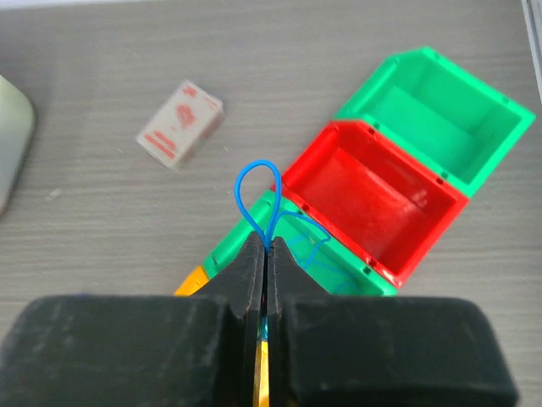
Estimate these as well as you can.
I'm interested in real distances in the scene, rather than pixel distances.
Next, the distance between point (389, 95) and point (312, 245). No need to be exact. Write numbers in words.
Two hundred thirty-two millimetres.
Estimate the camera's range to point (458, 134). No need to be exact. Write numbers in words.
Four hundred thirty millimetres.
What's the depth of point (363, 232) in this frame? No need to be exact. Write numbers in words.
Four hundred fifteen millimetres.
Estimate the distance from the camera to point (389, 95). No need to be exact. Write numbers in words.
Four hundred fifty-two millimetres.
What's the difference between how far point (417, 30) is and how far point (312, 245) is from the camera? No need to be exact. Write numbers in words.
Sixty-five millimetres.
Find the depth of point (330, 36). No need to be exact. Write numbers in words.
Four hundred eighty-seven millimetres.
From this vantage point, how far off is point (257, 186)? No need to be exact. Write numbers in words.
Four hundred forty-two millimetres.
Could you tell me how far apart point (458, 134) and point (417, 30) really are? No need to be exact. Write numbers in words.
One hundred seventy-one millimetres.
